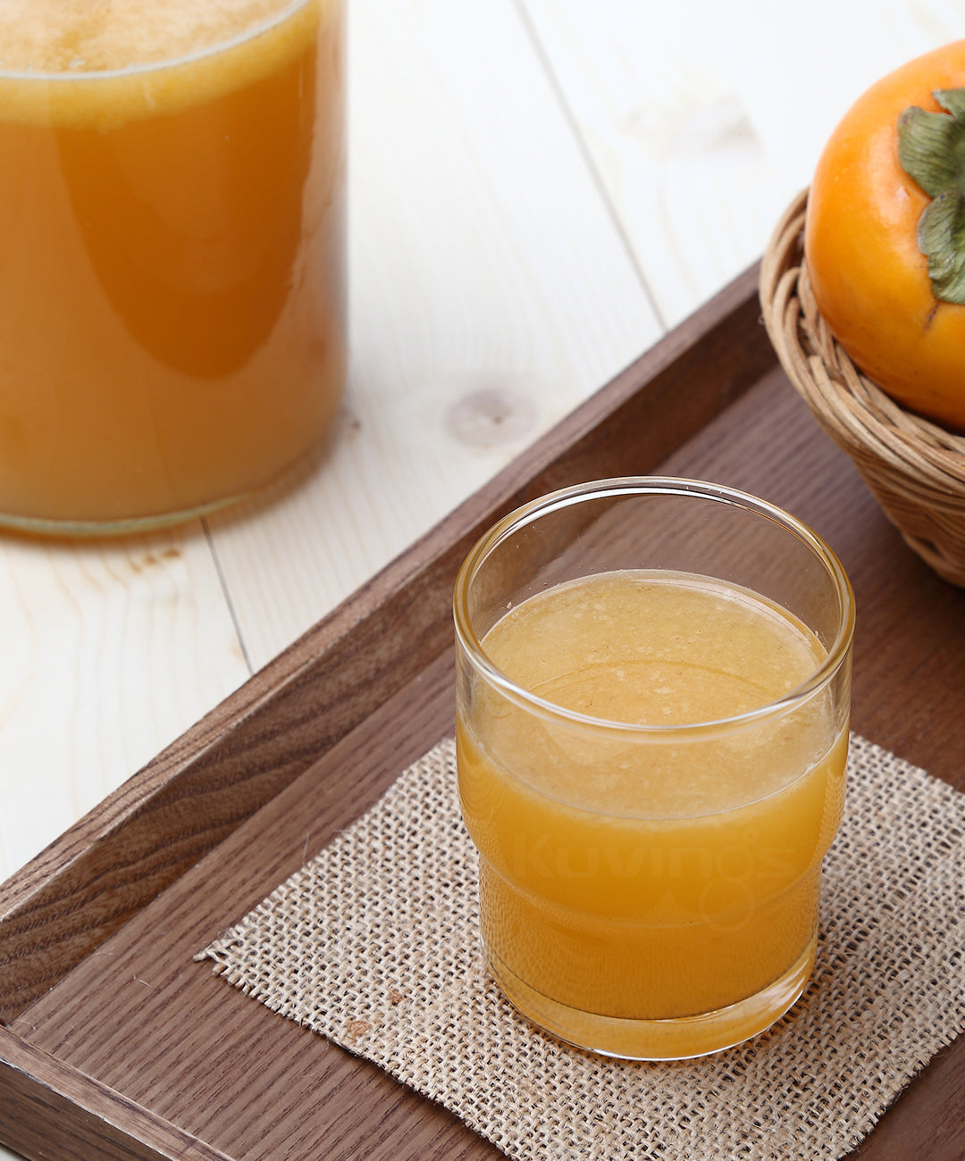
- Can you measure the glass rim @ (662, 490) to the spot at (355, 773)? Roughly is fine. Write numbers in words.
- Four inches
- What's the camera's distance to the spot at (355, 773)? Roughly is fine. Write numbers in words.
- Twenty-two inches
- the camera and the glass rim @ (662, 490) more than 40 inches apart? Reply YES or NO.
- NO
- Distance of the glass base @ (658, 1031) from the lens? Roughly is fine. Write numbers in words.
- Twenty inches
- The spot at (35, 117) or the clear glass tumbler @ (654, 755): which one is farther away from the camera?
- The spot at (35, 117)
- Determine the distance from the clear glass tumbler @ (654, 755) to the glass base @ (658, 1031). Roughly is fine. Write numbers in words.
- Three inches
